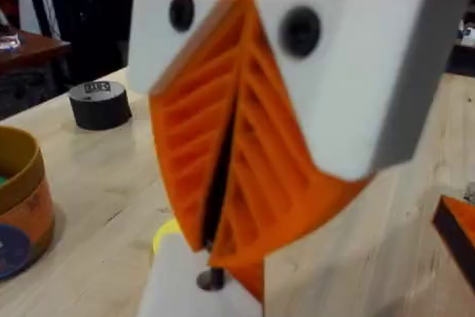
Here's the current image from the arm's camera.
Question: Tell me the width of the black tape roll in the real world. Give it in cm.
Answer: 8.3 centimeters

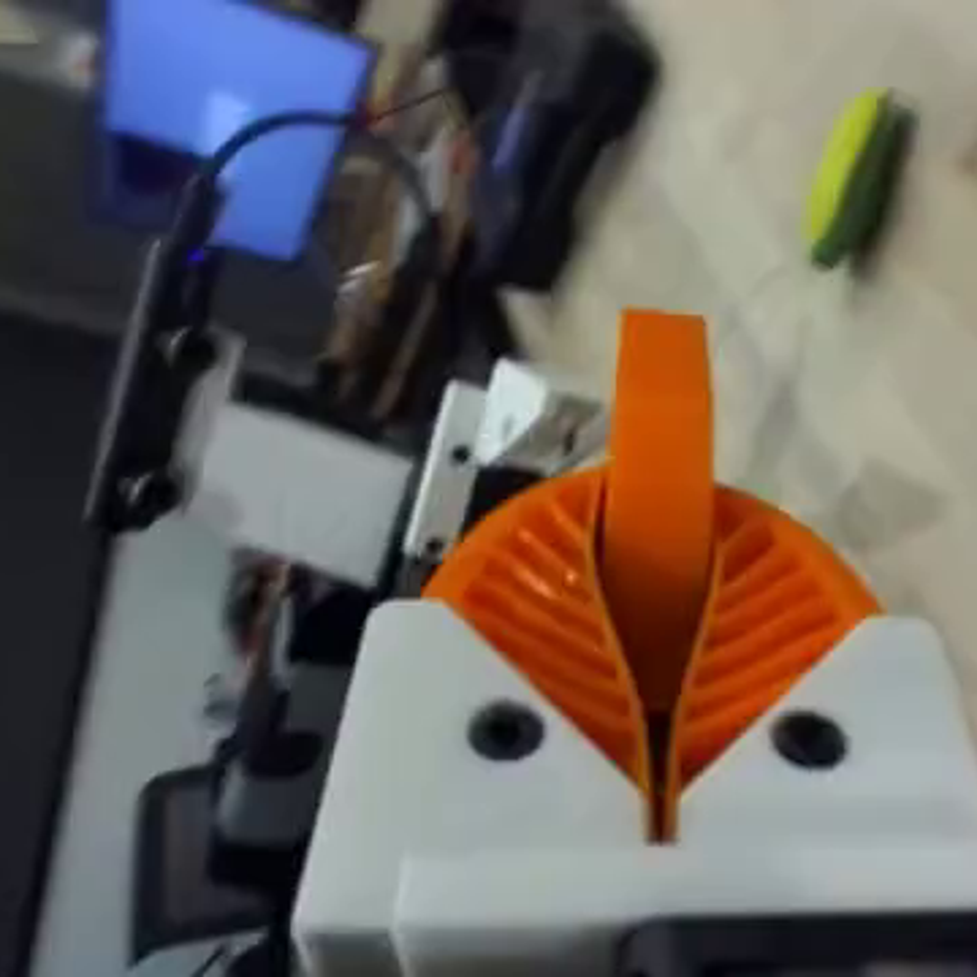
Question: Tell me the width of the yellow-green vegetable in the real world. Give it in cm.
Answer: 4.2 centimeters

